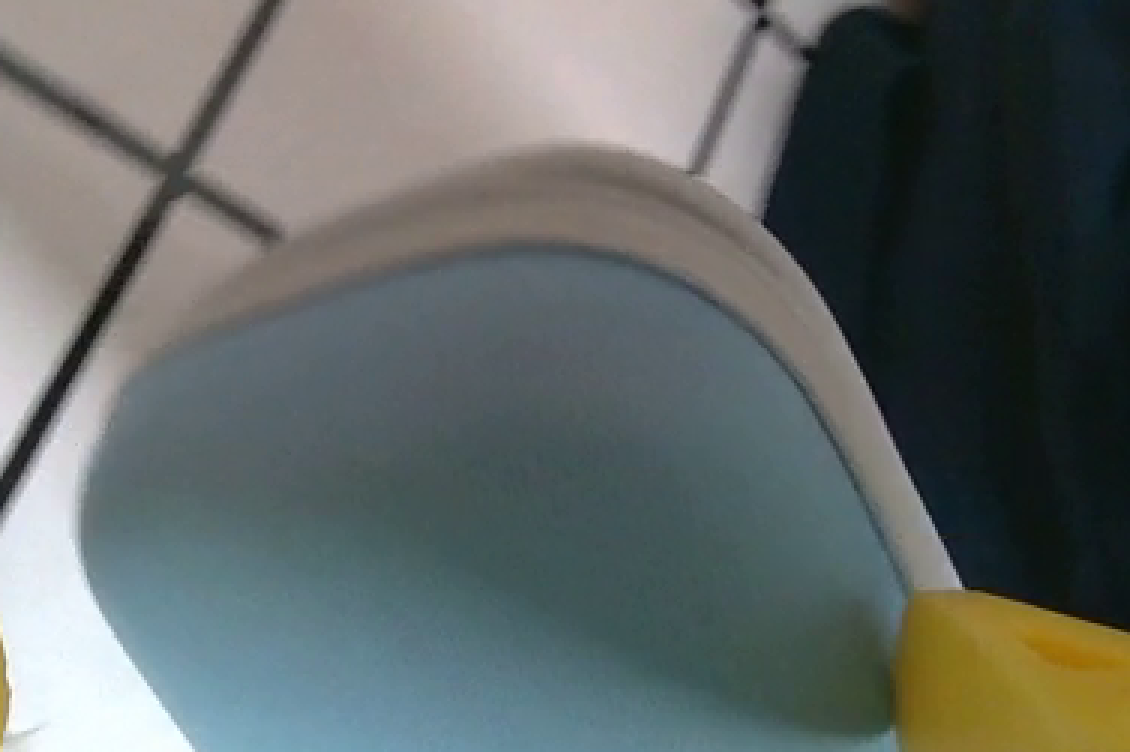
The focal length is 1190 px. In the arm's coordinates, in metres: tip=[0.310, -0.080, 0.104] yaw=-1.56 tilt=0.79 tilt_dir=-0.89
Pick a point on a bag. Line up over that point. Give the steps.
Bag: at (1089, 226)
Going straight down, the gripper lands at: (375, 609)
Error right in the image: about 0.188 m
Error up in the image: about 0.031 m
Image right, in the arm's axes = (cos(yaw), sin(yaw)) = (cos(-1.56), sin(-1.56)) = (0.011, -1.000)
Image up, in the arm's axes = (-sin(yaw), cos(yaw)) = (1.000, 0.011)
Move = error right * image right + error up * image up = 0.188 * (0.011, -1.000) + 0.031 * (1.000, 0.011) = (0.033, -0.188) m
New position = tip + move = (0.310, -0.080) + (0.033, -0.188) = (0.343, -0.268) m
Distance to move = sqrt(0.033^2 + (-0.188)^2) = 0.191 m
Already lined up (within 0.02 m)? 0.191 >= 0.02, so no
